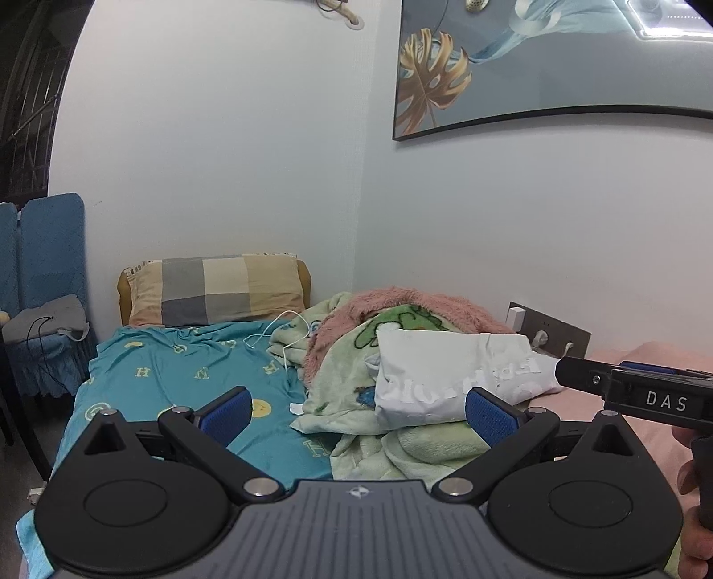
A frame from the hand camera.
Measured from the camera, the farther of point (139, 381) and point (170, 149) is point (170, 149).
Point (174, 366) is at a depth of 32.3 inches.
Relative to the camera, the bed at (187, 370) sits at a depth of 31.9 inches.
The direct distance between the bed at (187, 370) and point (174, 366) works out to 2.2 inches.
The distance from the camera to point (490, 273) comes out to 36.2 inches.
Straight-line distance, point (139, 381) to point (469, 152): 46.1 inches.
The image puts point (270, 341) at a depth of 41.8 inches.
